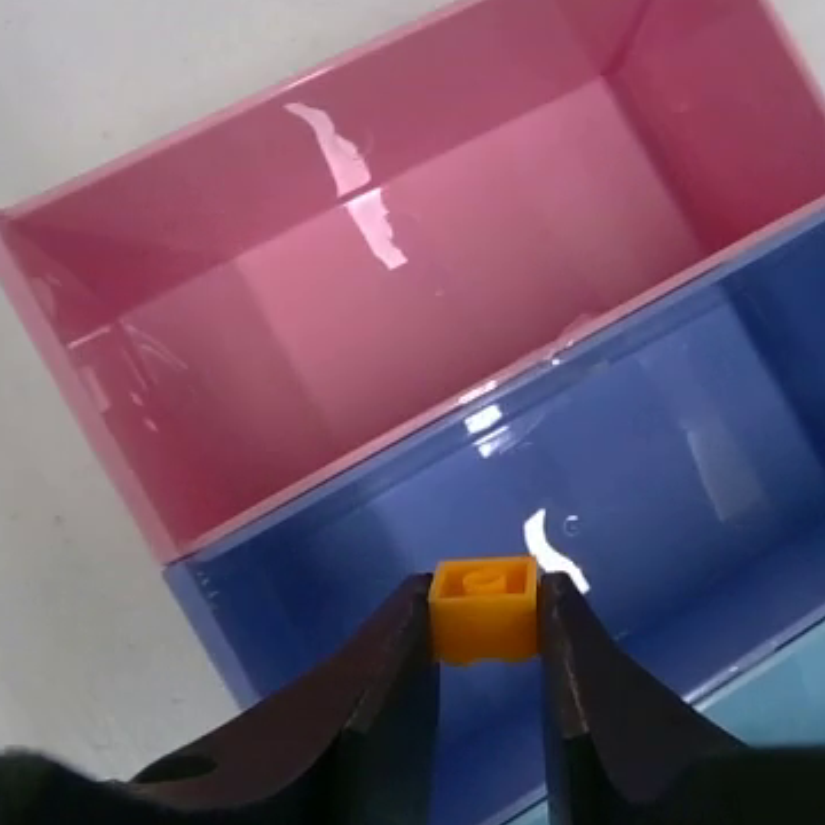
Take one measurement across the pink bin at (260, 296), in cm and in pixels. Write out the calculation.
Physical size ≈ 16.5 cm
Edge pixels: (65, 393), (765, 7)
Size in the image = √((765 - 65)² + (393 - 7)²) = 799 px
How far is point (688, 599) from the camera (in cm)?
24.5
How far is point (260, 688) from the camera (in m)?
0.170
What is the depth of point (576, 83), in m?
0.253
